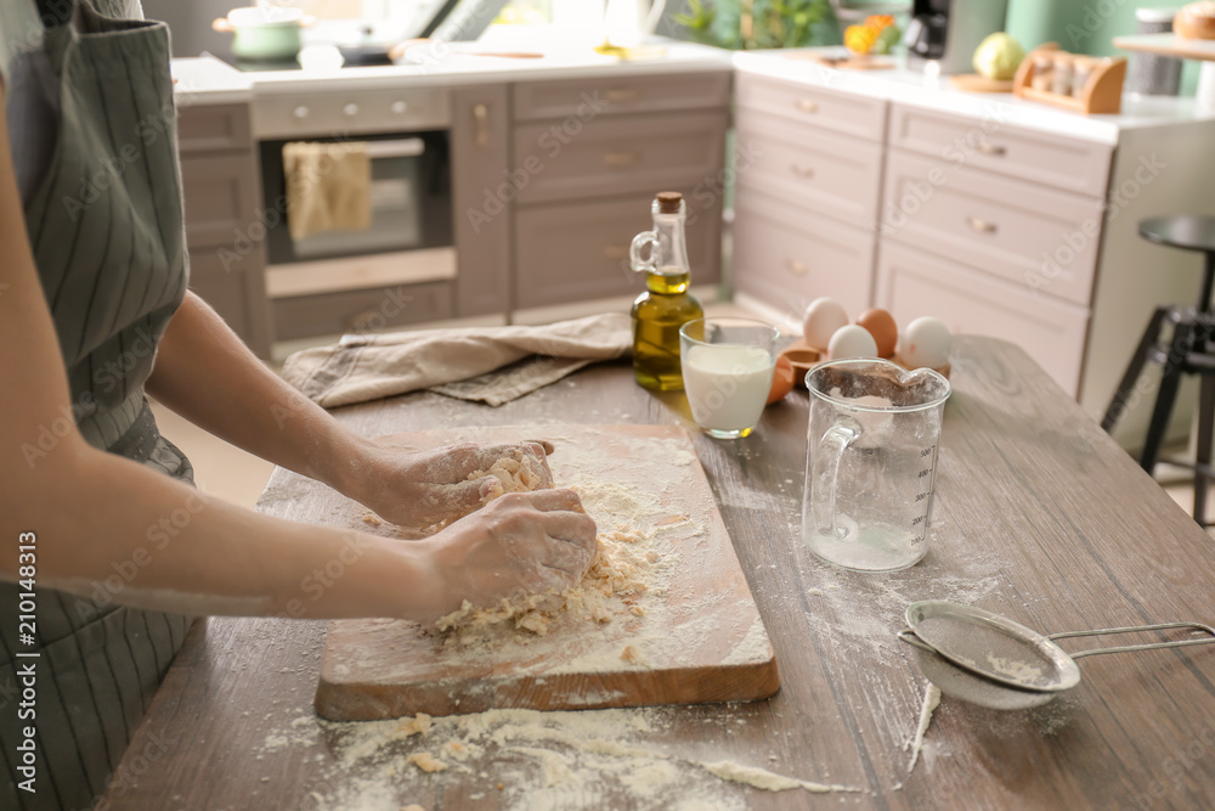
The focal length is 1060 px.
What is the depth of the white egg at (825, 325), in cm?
134.3
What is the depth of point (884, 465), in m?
0.919
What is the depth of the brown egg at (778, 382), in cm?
125.1
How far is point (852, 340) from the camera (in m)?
1.254
